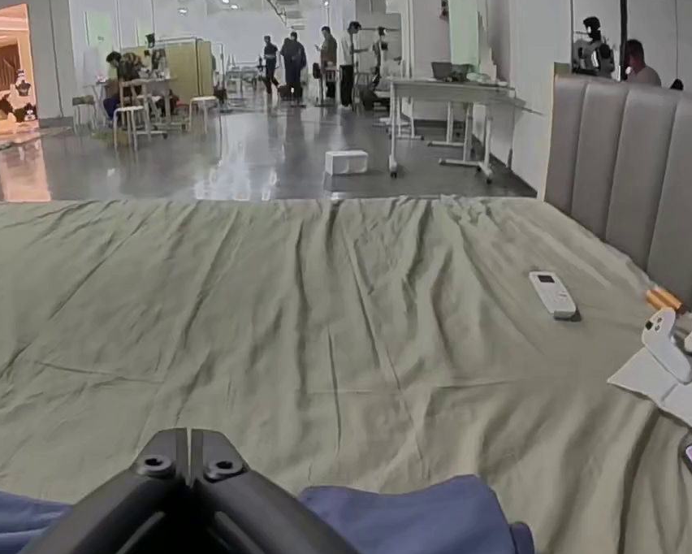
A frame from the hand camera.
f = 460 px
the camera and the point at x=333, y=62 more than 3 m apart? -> yes
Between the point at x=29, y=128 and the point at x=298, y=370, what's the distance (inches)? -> About 303.7 in apart.
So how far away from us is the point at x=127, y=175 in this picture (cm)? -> About 359.2 cm.
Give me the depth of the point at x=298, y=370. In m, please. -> It's about 0.555 m away.
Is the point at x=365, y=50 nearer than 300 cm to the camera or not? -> no
